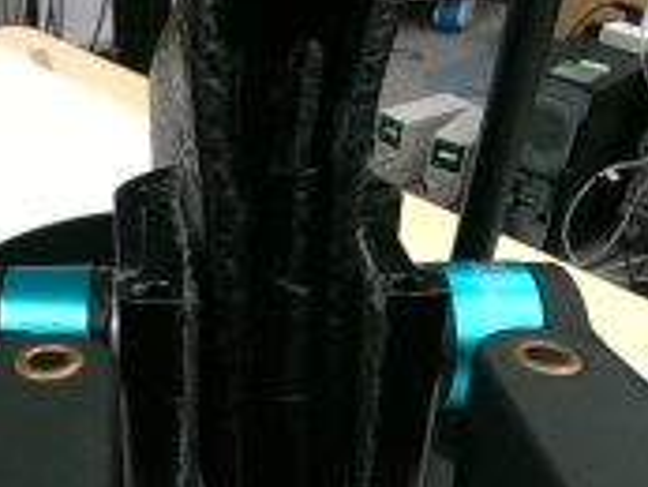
1. How far away from the viewer does the folded wallet at (290, 118) sit?
8.5 centimeters
2. distance camera point (526, 297)
9.1 centimeters
3. Quick one: depth of point (241, 170)?
8.5 centimeters
4. How much distance separates the camera from point (200, 410)?
8.6 centimeters
5. Is point (586, 267) nearer to the camera than point (376, 16), or the other way round?
point (376, 16)
6. When you look at this picture and think about how far things are from the camera, which would you say is nearer, point (593, 118) or point (80, 368)?
point (80, 368)
